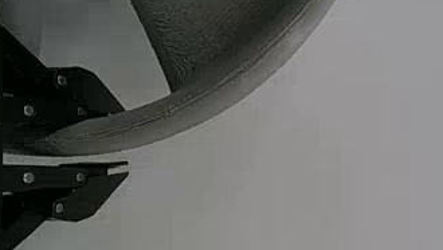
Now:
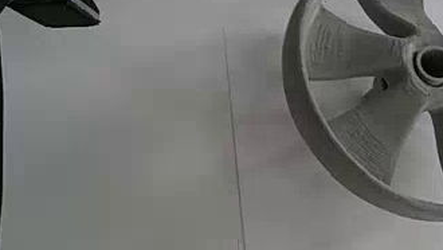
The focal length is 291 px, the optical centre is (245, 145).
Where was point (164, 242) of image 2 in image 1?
out of view
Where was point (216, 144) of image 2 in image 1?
out of view
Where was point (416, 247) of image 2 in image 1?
[200, 175]
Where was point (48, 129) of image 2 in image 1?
out of view
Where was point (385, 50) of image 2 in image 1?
out of view
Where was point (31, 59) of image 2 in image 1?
out of view
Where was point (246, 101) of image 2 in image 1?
out of view
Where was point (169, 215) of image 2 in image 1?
out of view
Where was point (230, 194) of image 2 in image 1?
out of view
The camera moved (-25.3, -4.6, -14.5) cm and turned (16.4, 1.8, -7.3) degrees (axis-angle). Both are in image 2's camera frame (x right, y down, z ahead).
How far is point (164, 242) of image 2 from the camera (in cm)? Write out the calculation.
Match in image 1: out of view, so can't triangulate
Depth by eye ≈ 34.2 cm
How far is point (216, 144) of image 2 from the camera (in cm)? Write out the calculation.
Match in image 1: out of view, so can't triangulate
Depth by eye ≈ 37.0 cm
